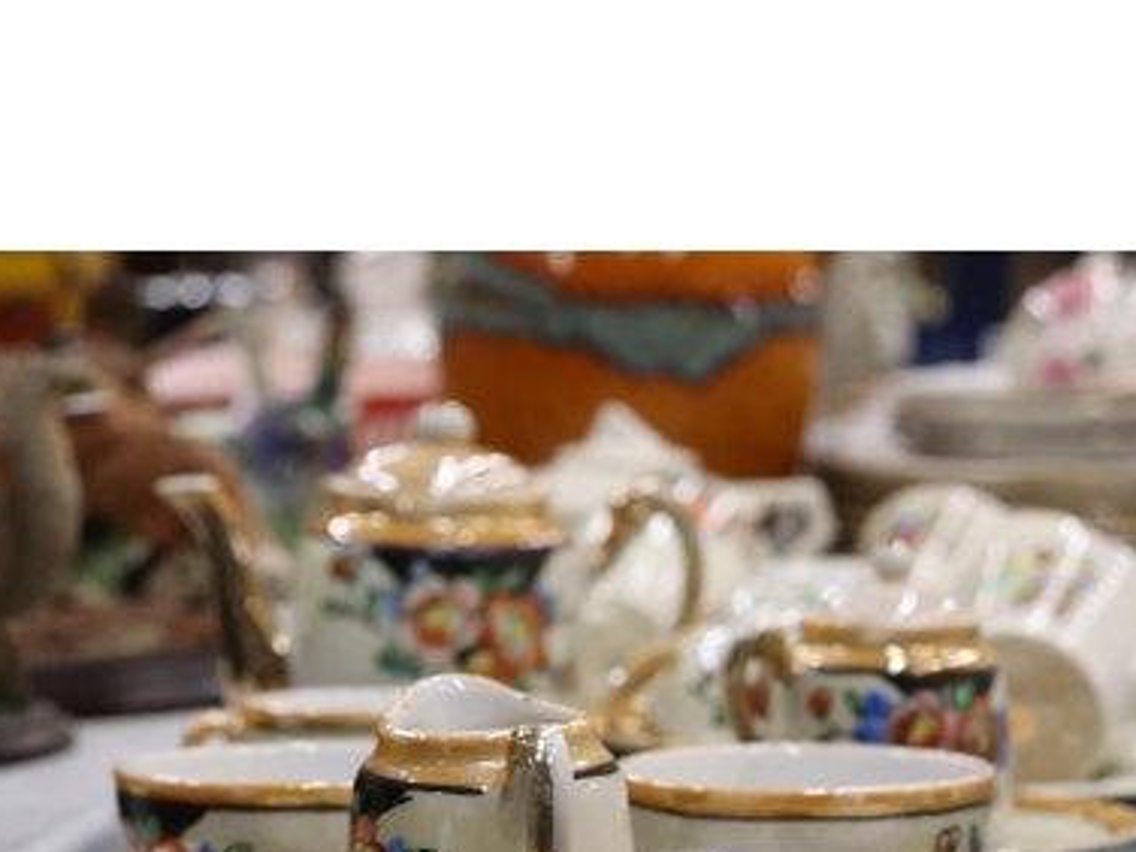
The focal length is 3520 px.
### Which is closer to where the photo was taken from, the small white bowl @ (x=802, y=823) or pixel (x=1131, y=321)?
small white bowl @ (x=802, y=823)

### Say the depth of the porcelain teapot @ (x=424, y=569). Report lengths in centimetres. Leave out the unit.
106.2

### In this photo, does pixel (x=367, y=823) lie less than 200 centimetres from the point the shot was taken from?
Yes.

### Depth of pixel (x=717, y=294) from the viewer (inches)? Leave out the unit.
58.6

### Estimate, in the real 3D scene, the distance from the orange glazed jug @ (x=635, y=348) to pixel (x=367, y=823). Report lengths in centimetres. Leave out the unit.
73.4

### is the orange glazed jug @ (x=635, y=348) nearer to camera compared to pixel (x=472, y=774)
No.

